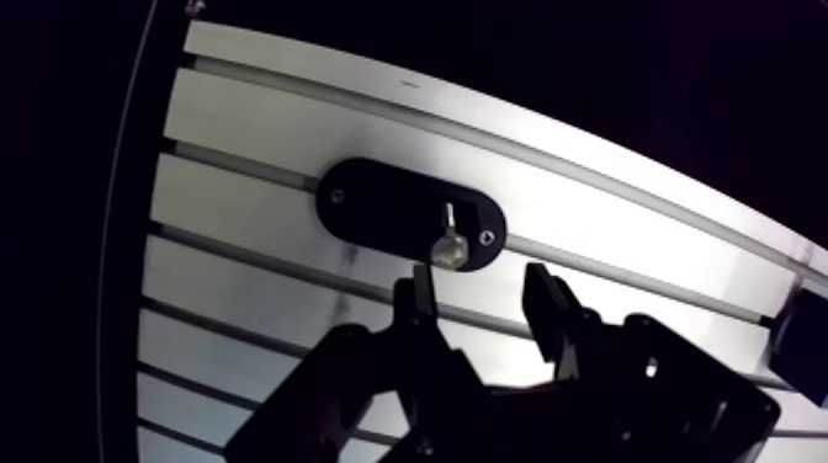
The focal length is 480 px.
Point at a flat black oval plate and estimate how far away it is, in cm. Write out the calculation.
Position in the image: (381, 209)
Edge pixels: (316, 189), (505, 241)
Apparent size = √((505 − 316)² + (241 − 189)²) = 196 px
Actual size ≈ 10.5 cm
Distance from the camera = focal length × actual size / apparent size = 480 × 10.5 / 196 = 25.7 cm
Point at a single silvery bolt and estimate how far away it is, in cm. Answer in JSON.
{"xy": [447, 240], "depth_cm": 20.9}
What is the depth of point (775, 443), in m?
0.319
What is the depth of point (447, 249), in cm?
21.1
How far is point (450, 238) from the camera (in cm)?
21.0
